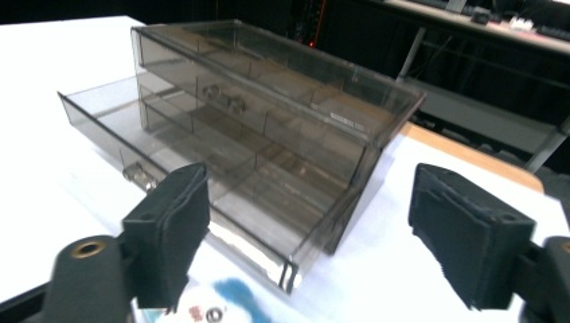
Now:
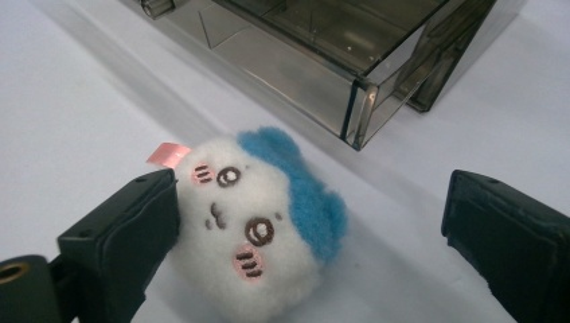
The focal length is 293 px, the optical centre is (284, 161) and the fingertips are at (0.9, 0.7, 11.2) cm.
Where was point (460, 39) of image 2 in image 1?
[344, 216]
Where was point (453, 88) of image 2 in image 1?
[348, 235]
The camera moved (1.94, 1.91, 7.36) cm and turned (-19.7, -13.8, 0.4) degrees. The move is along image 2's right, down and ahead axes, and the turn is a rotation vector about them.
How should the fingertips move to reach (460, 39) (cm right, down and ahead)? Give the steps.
Same point in image 1: (344, 216)
Lens distortion: small
Corrected for the turn = (344, 216) rotated by (19.7, 13.8, -0.4) degrees = (423, 113)
Parallax in y = 113 - 39 = 74 px
Pixels from centre = 113 - 161 = -48 px
Depth = (focal length · move down - pixels from centre · move ahead) / parallax = (293 · 1.91 - (-48) · 7.36) / 74 = (559.63 - (-353.28)) / 74 = 912.91 / 74 = 12.3 cm
Right of the camera = (x - centre x) · depth / focal length = (460 - 284) · 12.3 / 293 = 7.4 cm
Down from the camera = (y - centre y) · depth / focal length = (39 - 161) · 12.3 / 293 = -5.1 cm
From the fingertips = (right, down, depth) - fingertips = (7.4, -5.1, 12.3) - (0.9, 0.7, 11.2) = (6.5, -5.8, 1.1) cm
Between the fingers? no
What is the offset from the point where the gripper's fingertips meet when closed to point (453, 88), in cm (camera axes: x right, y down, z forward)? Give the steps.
Same point in image 1: (348, 235)
Lens distortion: small
Corrected for the turn = (348, 235) rotated by (19.7, 13.8, -0.4) degrees = (426, 133)
Parallax in y = 133 - 88 = 45 px
Pixels from centre = 133 - 161 = -28 px
Depth = (focal length · move down - pixels from centre · move ahead) / parallax = (293 · 1.91 - (-28) · 7.36) / 45 = (559.63 - (-206.08)) / 45 = 765.71 / 45 = 17.0 cm
Right of the camera = (x - centre x) · depth / focal length = (453 - 284) · 17.0 / 293 = 9.8 cm
Down from the camera = (y - centre y) · depth / focal length = (88 - 161) · 17.0 / 293 = -4.2 cm
From the fingertips = (right, down, depth) - fingertips = (9.8, -4.2, 17.0) - (0.9, 0.7, 11.2) = (8.9, -4.9, 5.8) cm
Between the fingers? no
